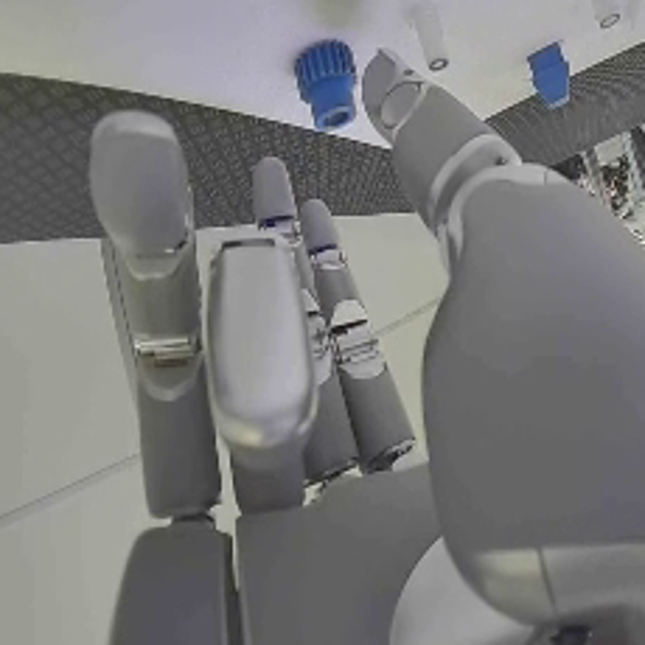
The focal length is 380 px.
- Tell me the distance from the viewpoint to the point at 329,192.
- 12.8 inches.
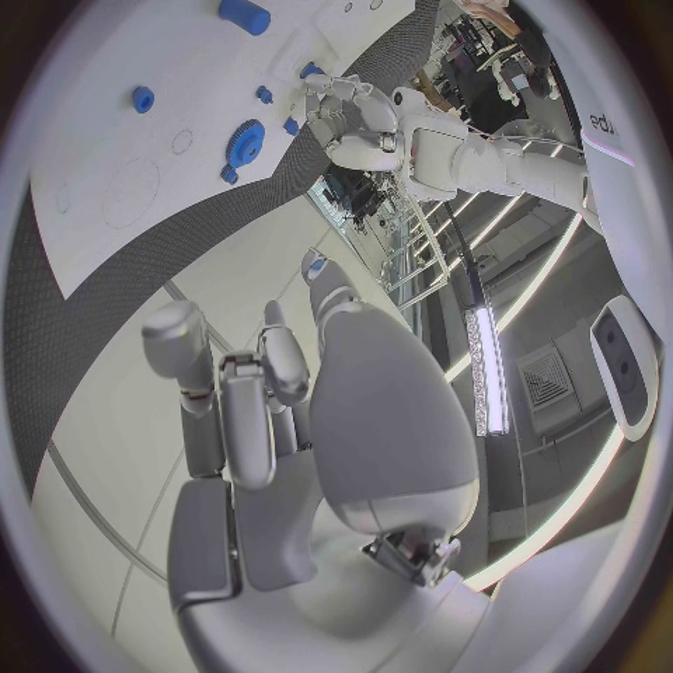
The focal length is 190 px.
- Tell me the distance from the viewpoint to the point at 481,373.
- 20.9 inches.
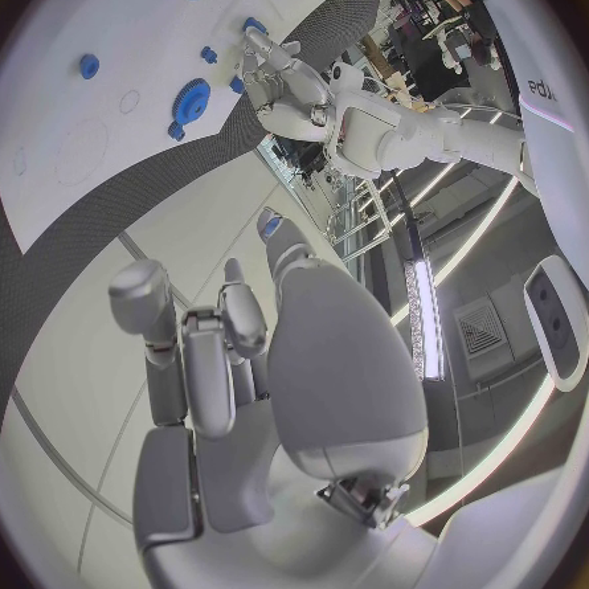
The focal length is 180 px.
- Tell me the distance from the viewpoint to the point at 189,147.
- 11.2 inches.
